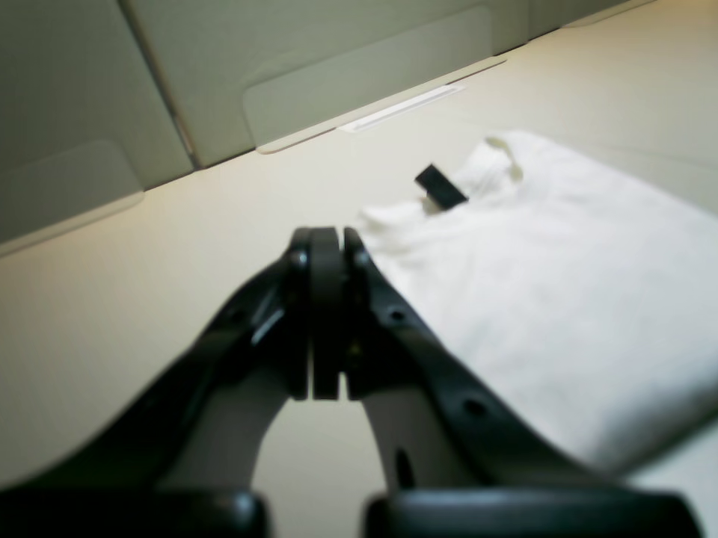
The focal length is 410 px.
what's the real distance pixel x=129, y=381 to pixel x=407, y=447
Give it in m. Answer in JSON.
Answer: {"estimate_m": 0.277}
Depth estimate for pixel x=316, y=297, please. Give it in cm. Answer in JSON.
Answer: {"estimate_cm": 9.7}
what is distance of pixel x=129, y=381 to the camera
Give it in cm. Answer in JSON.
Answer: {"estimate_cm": 28.3}
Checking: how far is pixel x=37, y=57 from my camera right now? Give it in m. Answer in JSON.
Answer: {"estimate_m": 0.431}
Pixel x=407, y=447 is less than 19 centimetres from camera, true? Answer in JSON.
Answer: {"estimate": true}
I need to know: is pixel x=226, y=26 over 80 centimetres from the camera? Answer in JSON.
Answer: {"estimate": false}
